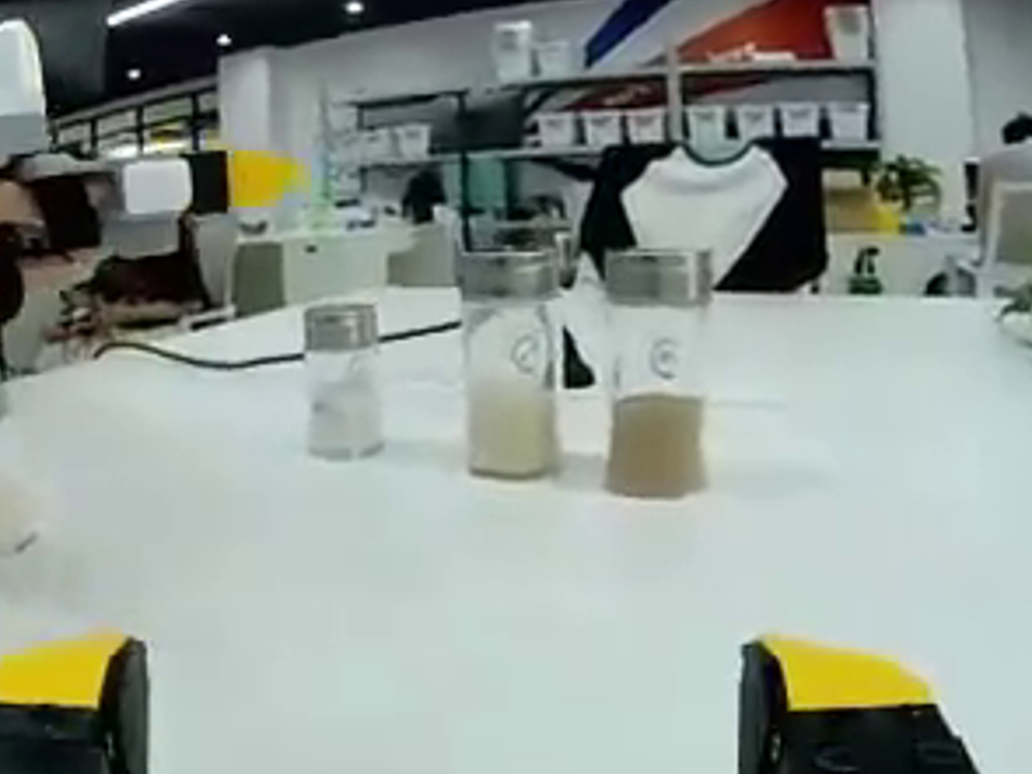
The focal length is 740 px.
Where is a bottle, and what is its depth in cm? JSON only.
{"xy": [509, 292], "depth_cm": 38.2}
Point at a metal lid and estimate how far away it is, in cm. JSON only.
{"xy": [641, 274], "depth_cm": 34.9}
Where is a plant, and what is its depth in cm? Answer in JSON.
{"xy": [907, 180], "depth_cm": 260.0}
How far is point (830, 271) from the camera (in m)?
2.568
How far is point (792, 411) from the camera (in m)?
0.479
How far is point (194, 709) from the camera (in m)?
0.204
